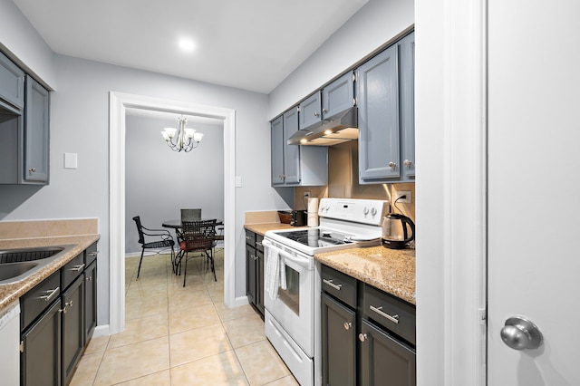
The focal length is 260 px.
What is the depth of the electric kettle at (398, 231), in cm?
164.1
